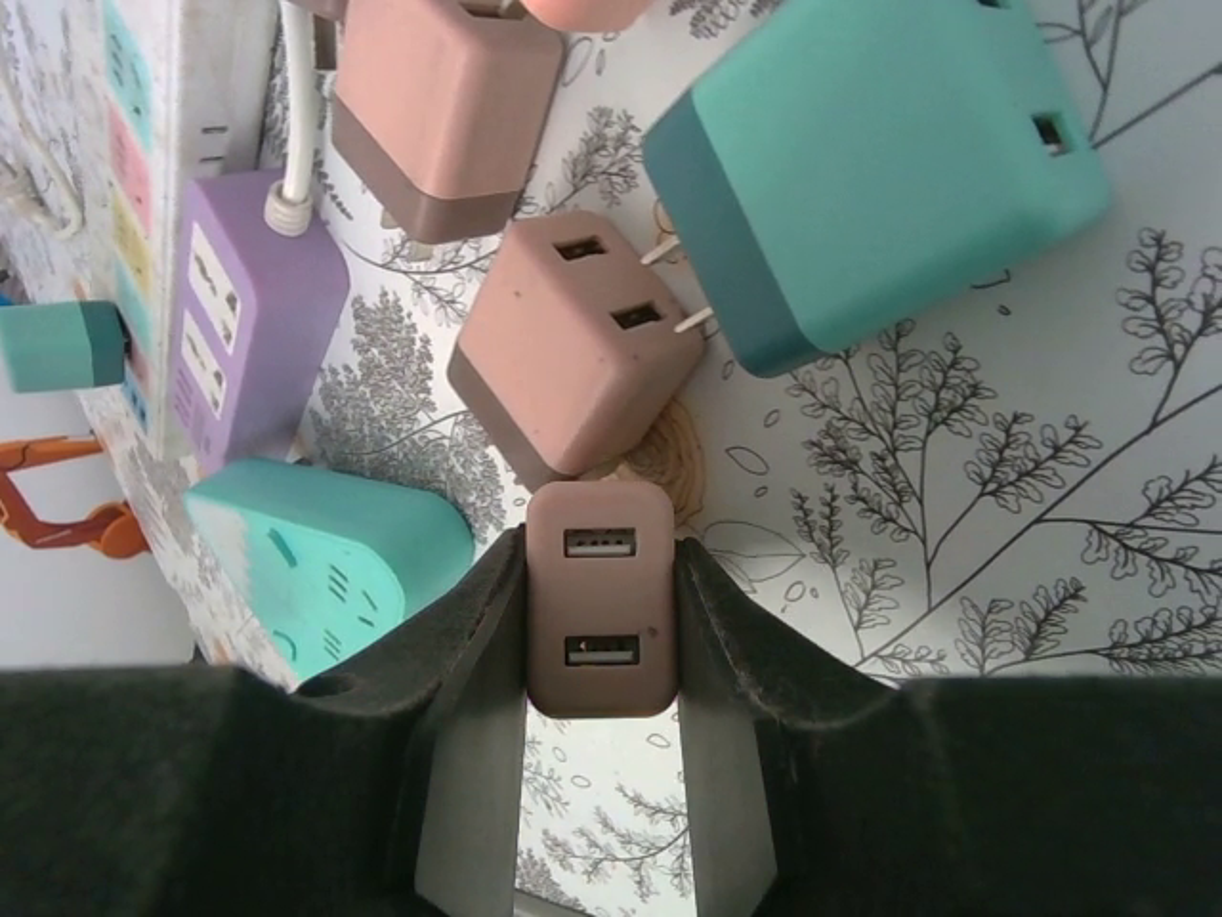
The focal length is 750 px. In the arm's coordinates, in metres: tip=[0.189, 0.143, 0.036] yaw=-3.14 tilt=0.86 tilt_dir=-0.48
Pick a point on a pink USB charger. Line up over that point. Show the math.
Pink USB charger: pixel (602, 639)
Going straight down, the gripper lands at: (691, 503)
Error right in the picture ≈ 0.019 m (measured parallel to the ground, though from here the point appears left of the landing spot)
Error up in the picture ≈ 0.001 m
Picture right, in the arm's axes = (cos(yaw), sin(yaw)) = (cos(-3.14), sin(-3.14)) = (-1.000, -0.002)
Picture up, in the arm's axes = (-sin(yaw), cos(yaw)) = (0.002, -1.000)
Move = error right * picture right + error up * picture up = 0.019 * (-1.000, -0.002) + 0.001 * (0.002, -1.000) = (-0.019, -0.001) m
New position = tip + move = (0.189, 0.143) + (-0.019, -0.001) = (0.170, 0.142) m
Length of the move = sqrt((-0.019)^2 + (-0.001)^2) = 0.019 m
Lined up before moving (within 0.02 m)? 0.019 < 0.02, so yes
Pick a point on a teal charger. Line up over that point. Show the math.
Teal charger: pixel (877, 172)
Going straight down, the gripper lands at: (691, 503)
Error right in the picture ≈ 0.045 m
Error up in the picture ≈ 0.076 m
Picture right, in the arm's axes = (cos(yaw), sin(yaw)) = (cos(-3.14), sin(-3.14)) = (-1.000, -0.002)
Picture up, in the arm's axes = (-sin(yaw), cos(yaw)) = (0.002, -1.000)
Move = error right * picture right + error up * picture up = 0.045 * (-1.000, -0.002) + 0.076 * (0.002, -1.000) = (-0.045, -0.076) m
New position = tip + move = (0.189, 0.143) + (-0.045, -0.076) = (0.144, 0.067) m
Length of the move = sqrt((-0.045)^2 + (-0.076)^2) = 0.088 m
Lined up before moving (within 0.02 m)? 0.088 >= 0.02, so no
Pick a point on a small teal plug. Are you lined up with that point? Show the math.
Small teal plug: pixel (54, 344)
Going straight down, the gripper lands at: (691, 503)
Error right in the picture ≈ -0.311 m
Error up in the picture ≈ -0.029 m (measured parallel to the ground, though from here the point appears above the landing spot)
Picture right, in the arm's axes = (cos(yaw), sin(yaw)) = (cos(-3.14), sin(-3.14)) = (-1.000, -0.002)
Picture up, in the arm's axes = (-sin(yaw), cos(yaw)) = (0.002, -1.000)
Move = error right * picture right + error up * picture up = -0.311 * (-1.000, -0.002) + (-0.029) * (0.002, -1.000) = (0.311, 0.030) m
New position = tip + move = (0.189, 0.143) + (0.311, 0.030) = (0.500, 0.173) m
Length of the move = sqrt(0.311^2 + 0.030^2) = 0.312 m
Lined up (within 0.02 m)? 0.312 >= 0.02, so no
